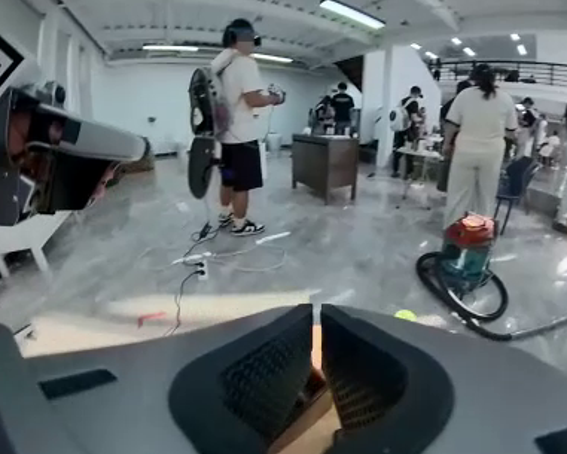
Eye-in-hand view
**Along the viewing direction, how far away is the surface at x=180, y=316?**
3.8 ft

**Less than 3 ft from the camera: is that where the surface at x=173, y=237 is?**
No

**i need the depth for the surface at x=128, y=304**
3.9 ft

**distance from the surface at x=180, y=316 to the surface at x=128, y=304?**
1.1 ft

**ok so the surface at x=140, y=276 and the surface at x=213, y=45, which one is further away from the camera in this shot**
The surface at x=213, y=45

